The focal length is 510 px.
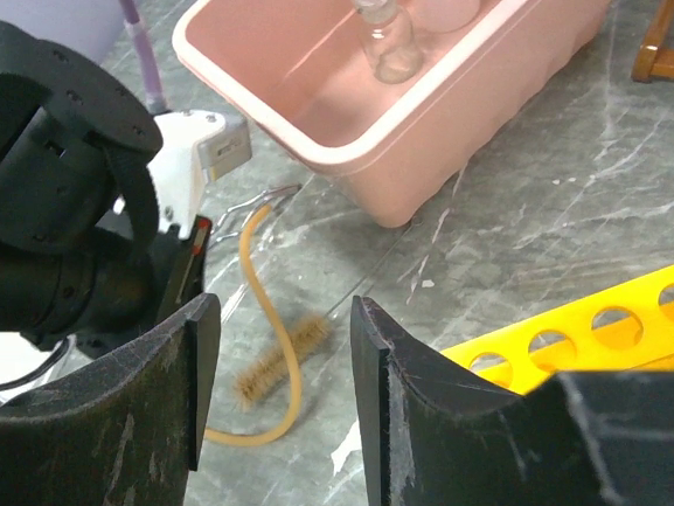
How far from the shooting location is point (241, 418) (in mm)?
392

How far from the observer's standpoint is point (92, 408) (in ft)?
0.219

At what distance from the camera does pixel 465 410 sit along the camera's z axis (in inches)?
2.72

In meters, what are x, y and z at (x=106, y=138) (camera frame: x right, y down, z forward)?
(-0.077, -0.038, 0.164)

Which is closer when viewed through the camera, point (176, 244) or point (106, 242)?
point (106, 242)

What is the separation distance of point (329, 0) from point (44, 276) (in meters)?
0.350

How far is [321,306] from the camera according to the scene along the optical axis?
0.407 meters

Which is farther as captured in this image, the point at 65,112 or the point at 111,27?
the point at 111,27

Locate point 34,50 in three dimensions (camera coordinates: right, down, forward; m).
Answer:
(-0.103, -0.069, 0.164)

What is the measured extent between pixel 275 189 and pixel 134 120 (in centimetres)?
27.8

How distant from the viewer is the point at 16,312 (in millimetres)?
202

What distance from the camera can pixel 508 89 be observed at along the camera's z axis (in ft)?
1.192

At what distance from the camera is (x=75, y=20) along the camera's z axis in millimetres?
621

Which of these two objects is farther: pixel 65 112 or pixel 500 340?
pixel 500 340

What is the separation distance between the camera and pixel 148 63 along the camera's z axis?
0.880 feet

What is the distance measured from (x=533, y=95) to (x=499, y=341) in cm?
23.6

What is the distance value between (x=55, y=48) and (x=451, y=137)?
0.250m

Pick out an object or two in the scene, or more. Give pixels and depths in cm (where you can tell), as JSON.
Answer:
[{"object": "small glass bottle", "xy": [382, 34]}, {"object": "yellow holed rack", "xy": [641, 309], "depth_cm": 25.2}]
